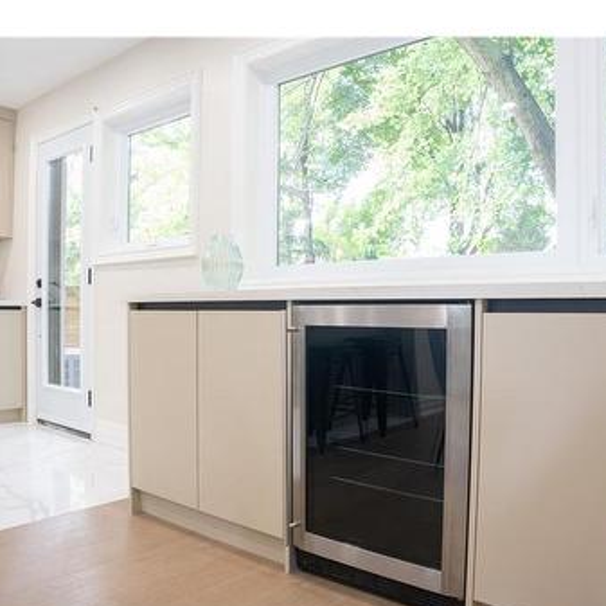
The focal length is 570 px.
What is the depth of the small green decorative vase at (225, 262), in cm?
242.8
